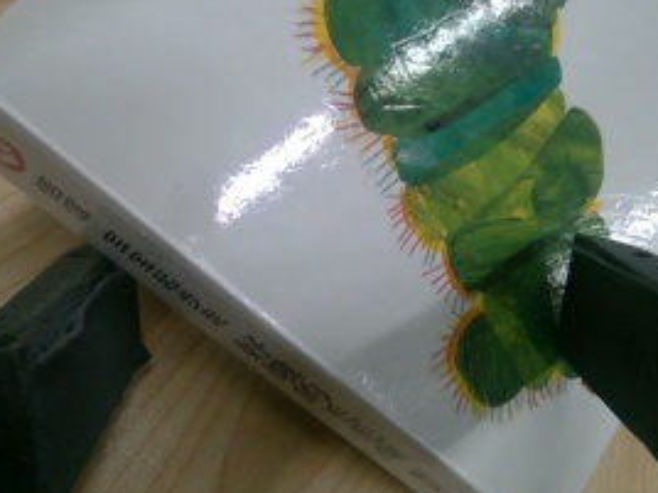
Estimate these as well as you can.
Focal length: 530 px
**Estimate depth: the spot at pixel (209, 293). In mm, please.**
74

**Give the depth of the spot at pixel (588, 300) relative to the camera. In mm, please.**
91

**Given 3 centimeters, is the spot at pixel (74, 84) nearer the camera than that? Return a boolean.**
False

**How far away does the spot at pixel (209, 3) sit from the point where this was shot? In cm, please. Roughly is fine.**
8

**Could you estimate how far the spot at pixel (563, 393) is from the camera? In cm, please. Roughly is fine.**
10

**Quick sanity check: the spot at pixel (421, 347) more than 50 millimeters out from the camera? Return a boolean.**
True

